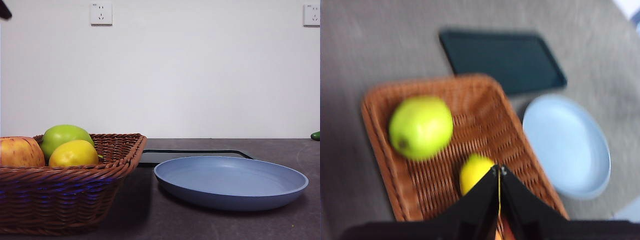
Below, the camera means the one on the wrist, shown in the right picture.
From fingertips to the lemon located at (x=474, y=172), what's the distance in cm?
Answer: 18.3 centimetres.
